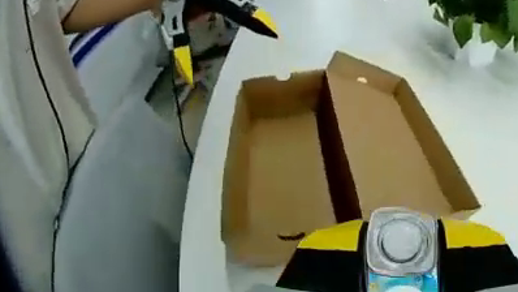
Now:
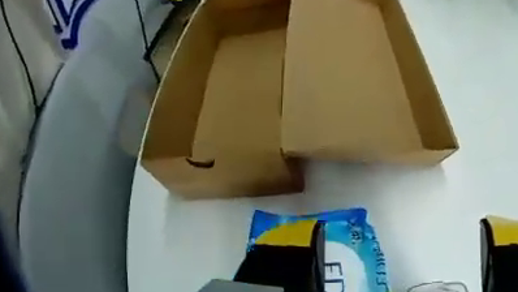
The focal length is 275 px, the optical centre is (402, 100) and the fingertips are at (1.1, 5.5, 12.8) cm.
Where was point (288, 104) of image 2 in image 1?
[358, 190]
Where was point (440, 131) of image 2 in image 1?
[466, 197]
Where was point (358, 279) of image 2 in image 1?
out of view
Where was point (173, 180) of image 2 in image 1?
[254, 252]
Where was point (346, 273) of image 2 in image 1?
out of view
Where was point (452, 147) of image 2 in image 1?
[476, 208]
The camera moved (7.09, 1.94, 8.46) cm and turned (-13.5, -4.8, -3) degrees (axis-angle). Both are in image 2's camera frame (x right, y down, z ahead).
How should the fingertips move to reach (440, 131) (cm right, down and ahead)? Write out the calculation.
Same point in image 1: (466, 197)
Lens distortion: too large to triangulate
Estimated depth: about 27.5 cm
Right of the camera = (x - centre x) * depth / focal length = (440 - 402) * 27.5 / 275 = 3.8 cm
Down from the camera = (y - centre y) * depth / focal length = (131 - 100) * 27.5 / 275 = 3.1 cm
From the fingertips = (right, down, depth) - fingertips = (3.8, 3.1, 27.5) - (1.1, 5.5, 12.8) = (2.7, -2.4, 14.7) cm
Between the fingers? no
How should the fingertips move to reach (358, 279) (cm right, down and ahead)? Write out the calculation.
Same point in image 1: out of view, so can't triangulate
Estimated depth: about 17.9 cm
Right of the camera: about -3.4 cm
Down from the camera: about 13.9 cm
From the fingertips = (right, down, depth) - fingertips = (-3.4, 13.9, 17.9) - (1.1, 5.5, 12.8) = (-4.5, 8.4, 5.1) cm
Between the fingers? no
